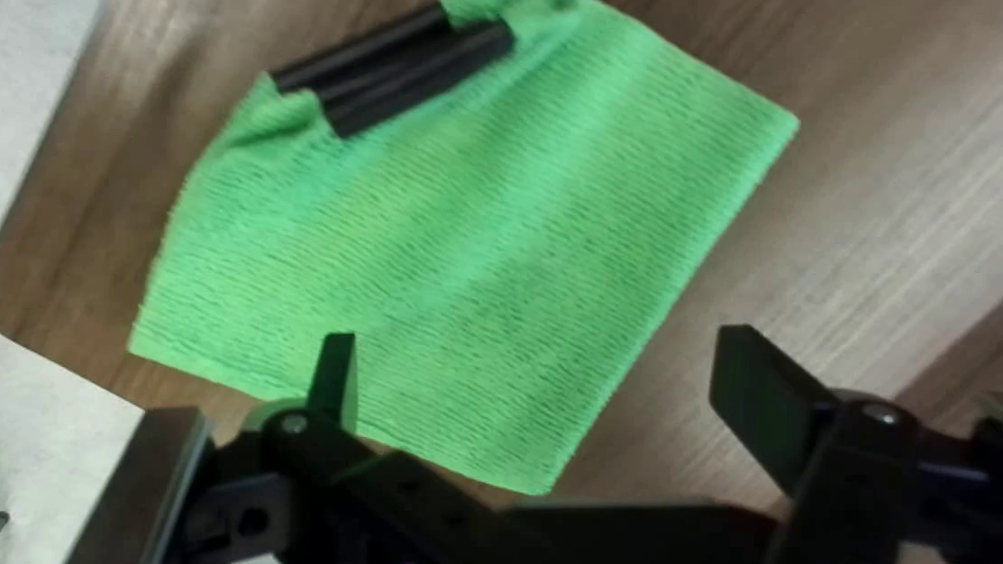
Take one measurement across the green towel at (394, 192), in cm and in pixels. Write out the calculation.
Actual span ≈ 14.9 cm
Edge pixels: (243, 101), (644, 343)
Span in pixels = √((644 − 243)² + (343 − 101)²) = 468 px
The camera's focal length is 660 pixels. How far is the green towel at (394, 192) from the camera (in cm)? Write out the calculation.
Depth = focal length × actual span ÷ span in pixels = 660 × 14.9 ÷ 468 = 21.0 cm
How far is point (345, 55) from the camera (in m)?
0.18
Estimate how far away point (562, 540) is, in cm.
8.7
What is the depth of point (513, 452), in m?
0.24
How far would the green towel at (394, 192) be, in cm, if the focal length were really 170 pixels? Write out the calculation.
Depth = focal length × actual span ÷ span in pixels = 170 × 14.9 ÷ 468 = 5.4 cm
